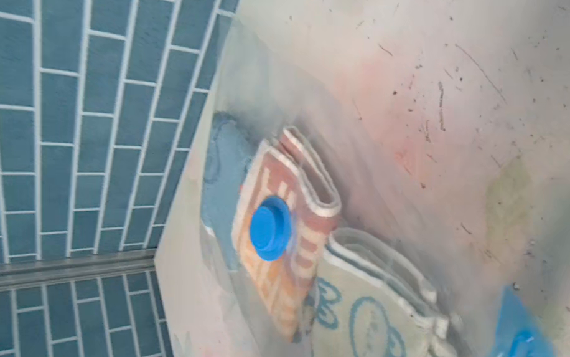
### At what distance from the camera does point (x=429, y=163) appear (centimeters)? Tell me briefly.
26.1 cm or so.

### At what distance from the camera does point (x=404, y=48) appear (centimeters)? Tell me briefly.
28.4 cm or so.

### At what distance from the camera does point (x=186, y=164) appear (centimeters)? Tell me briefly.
71.9 cm or so.

